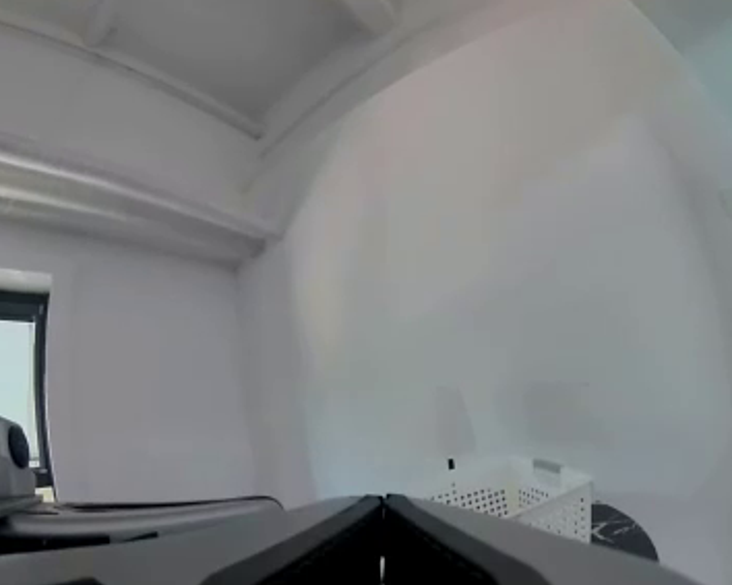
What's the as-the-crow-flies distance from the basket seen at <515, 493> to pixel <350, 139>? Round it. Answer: About 162 centimetres
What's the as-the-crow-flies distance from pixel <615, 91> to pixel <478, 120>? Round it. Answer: About 51 centimetres
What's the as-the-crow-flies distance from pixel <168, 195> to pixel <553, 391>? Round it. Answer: About 166 centimetres
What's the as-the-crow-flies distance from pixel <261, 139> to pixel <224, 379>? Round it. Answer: About 177 centimetres
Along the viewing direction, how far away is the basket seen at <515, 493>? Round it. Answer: About 53 centimetres
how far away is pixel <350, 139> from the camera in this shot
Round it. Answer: About 155 centimetres
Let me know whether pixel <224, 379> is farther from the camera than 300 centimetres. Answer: No
